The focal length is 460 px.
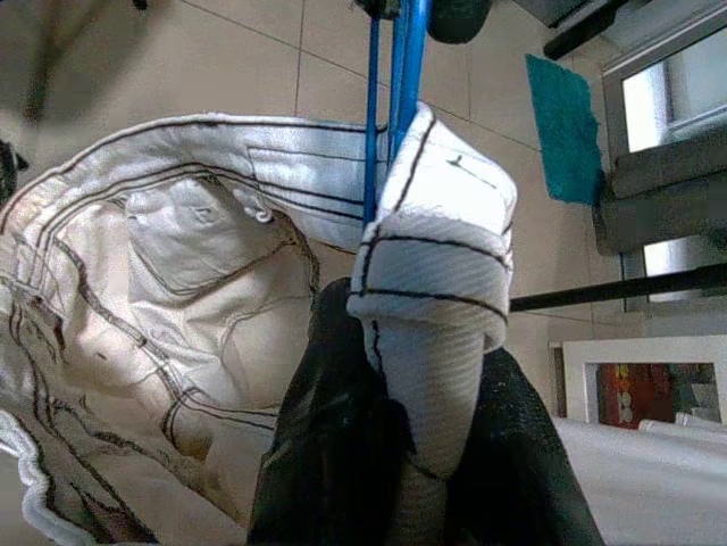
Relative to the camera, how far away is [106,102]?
86.2cm

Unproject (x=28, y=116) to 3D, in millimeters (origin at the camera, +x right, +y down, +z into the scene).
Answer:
(-590, -261, 817)

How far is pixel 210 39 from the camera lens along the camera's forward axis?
37.59 inches

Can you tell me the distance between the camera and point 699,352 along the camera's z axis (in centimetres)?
98.9

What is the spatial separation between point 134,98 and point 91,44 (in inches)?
4.89

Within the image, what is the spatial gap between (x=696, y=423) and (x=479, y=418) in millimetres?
678

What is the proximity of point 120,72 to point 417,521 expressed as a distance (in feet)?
3.369

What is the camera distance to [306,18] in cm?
106.5

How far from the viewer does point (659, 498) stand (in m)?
0.547

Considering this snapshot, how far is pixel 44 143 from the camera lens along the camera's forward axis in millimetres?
816

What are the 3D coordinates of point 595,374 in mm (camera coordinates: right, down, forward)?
(603, 285, 1196)

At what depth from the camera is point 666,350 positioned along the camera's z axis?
1.034 meters

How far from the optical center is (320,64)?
41.86 inches

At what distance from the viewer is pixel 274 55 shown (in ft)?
3.315

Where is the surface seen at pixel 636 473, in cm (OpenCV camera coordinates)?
(34.9, 26.7, 58.8)
